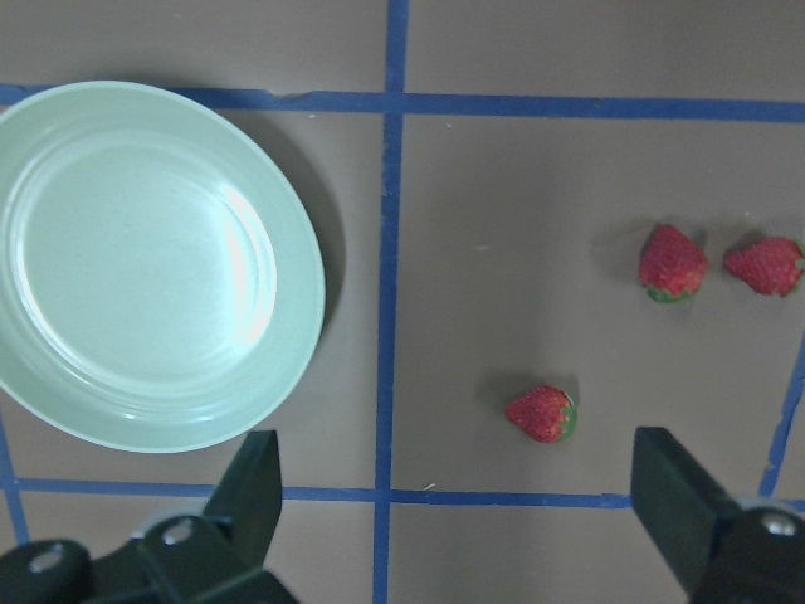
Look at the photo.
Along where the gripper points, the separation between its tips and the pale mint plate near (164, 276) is 16.0 centimeters.
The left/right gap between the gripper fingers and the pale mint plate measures 14.8 centimeters to the left.
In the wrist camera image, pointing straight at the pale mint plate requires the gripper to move up.
